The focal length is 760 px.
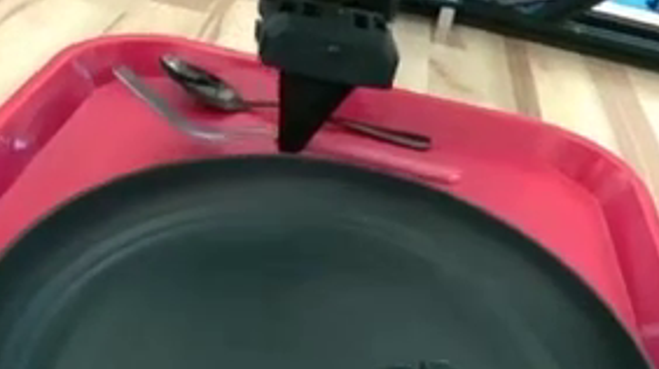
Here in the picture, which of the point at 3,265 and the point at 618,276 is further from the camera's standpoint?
the point at 618,276

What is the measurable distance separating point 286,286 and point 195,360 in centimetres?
6.0

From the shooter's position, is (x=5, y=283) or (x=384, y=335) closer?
(x=5, y=283)

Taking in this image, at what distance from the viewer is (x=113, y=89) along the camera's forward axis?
1.589 feet

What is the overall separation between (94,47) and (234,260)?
209 mm

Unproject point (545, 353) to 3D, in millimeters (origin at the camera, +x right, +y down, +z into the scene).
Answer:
(96, 76, 329)

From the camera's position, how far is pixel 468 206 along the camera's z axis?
36.8cm

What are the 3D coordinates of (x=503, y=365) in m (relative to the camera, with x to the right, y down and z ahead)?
(0.076, 0.080, 0.325)

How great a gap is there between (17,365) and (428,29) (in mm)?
520

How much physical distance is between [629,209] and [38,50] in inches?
15.41

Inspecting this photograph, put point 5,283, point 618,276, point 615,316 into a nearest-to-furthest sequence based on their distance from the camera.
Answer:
point 5,283
point 615,316
point 618,276

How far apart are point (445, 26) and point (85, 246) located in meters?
0.469

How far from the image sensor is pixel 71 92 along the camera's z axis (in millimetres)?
455

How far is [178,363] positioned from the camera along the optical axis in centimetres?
29.5

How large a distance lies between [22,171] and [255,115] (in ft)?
0.504

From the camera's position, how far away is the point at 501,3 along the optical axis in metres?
0.731

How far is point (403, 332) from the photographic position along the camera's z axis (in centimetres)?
33.5

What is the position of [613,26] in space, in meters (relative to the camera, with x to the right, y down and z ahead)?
(0.282, -0.155, 0.765)

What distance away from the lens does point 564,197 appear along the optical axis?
1.608 feet

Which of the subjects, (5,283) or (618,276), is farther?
(618,276)

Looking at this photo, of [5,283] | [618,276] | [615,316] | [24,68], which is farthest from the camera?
[24,68]

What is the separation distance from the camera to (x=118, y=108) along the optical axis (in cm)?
46.6

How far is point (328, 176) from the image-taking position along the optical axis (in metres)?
0.372
